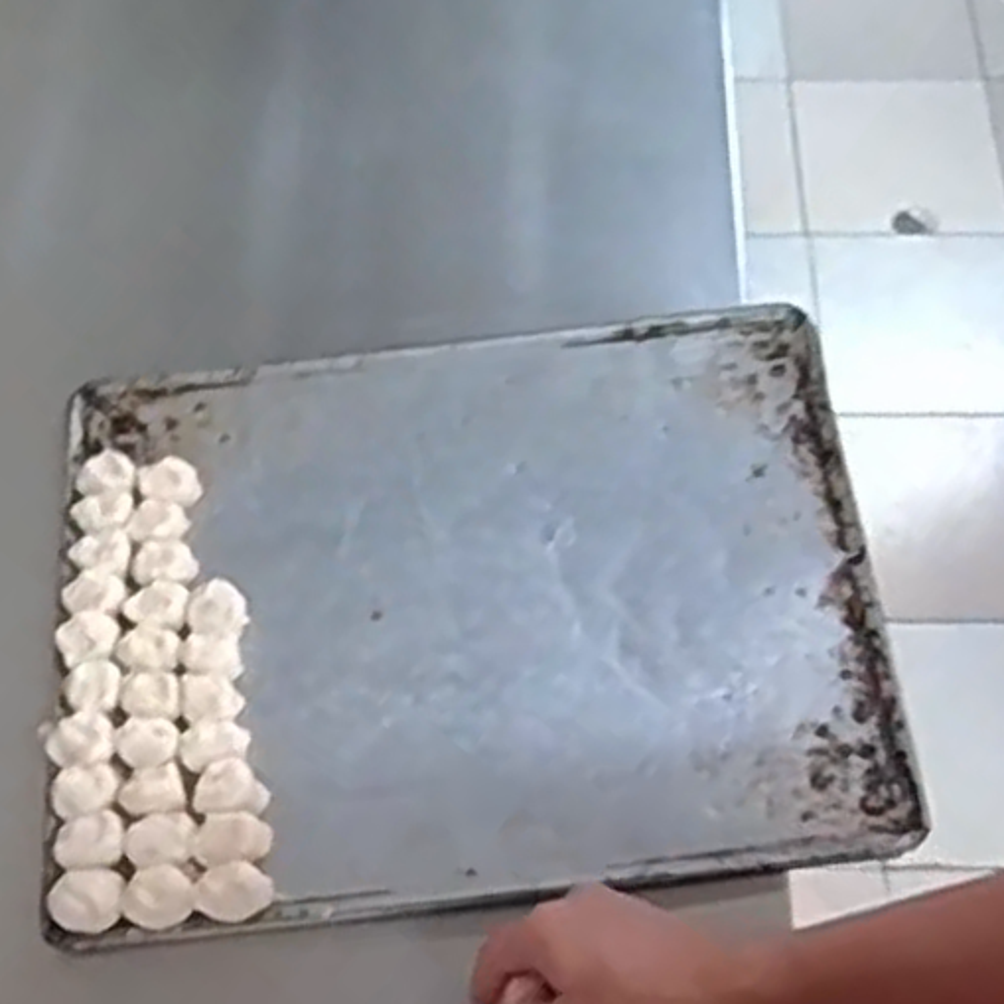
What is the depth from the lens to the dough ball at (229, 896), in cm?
65.4
